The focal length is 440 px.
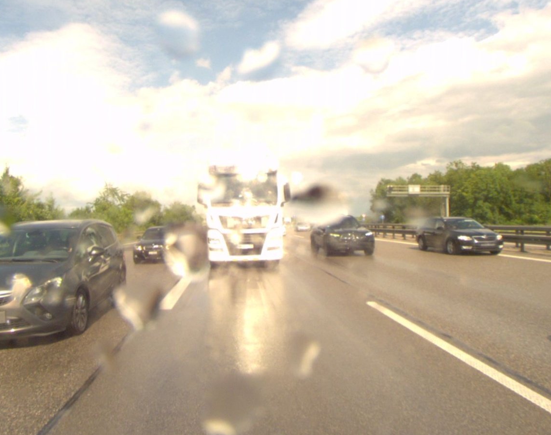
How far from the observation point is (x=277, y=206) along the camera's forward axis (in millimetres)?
13979

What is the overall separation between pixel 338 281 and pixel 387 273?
2.12 m

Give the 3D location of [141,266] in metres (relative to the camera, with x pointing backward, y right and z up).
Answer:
(-16.42, -5.23, -1.88)

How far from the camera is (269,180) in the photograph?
14.4 metres

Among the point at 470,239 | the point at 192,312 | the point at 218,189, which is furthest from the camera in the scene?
the point at 470,239

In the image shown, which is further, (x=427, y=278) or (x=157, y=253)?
(x=157, y=253)

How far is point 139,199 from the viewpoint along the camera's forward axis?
225 feet

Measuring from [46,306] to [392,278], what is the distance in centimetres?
898

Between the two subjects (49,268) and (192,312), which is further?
(192,312)

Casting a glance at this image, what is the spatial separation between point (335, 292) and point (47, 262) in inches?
235

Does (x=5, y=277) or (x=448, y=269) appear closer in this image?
(x=5, y=277)

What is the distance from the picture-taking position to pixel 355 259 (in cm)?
1693

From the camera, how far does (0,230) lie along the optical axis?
2324 cm

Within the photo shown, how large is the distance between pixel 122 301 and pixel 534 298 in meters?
8.02

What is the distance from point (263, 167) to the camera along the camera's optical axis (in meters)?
14.3

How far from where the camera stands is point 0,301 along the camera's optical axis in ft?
16.2

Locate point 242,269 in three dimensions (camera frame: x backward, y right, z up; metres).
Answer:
(-13.64, -1.12, -1.62)

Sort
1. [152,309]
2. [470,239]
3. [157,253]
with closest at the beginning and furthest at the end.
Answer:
[152,309] < [157,253] < [470,239]

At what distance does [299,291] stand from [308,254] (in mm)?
9826

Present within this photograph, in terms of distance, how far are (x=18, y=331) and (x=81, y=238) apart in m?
2.18

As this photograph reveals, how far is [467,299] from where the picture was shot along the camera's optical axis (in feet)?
29.1

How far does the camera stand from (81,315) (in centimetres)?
605

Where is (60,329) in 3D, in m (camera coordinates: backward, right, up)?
(-5.31, -2.76, -1.42)
